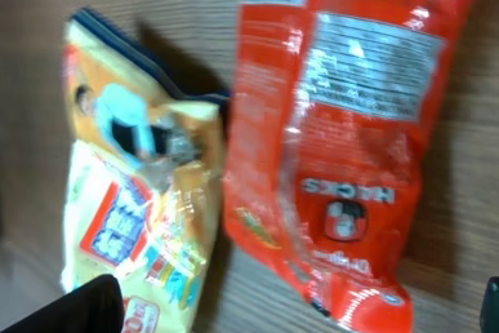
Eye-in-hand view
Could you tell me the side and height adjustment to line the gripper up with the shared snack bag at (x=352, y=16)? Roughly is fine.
Right 17 millimetres; up 51 millimetres

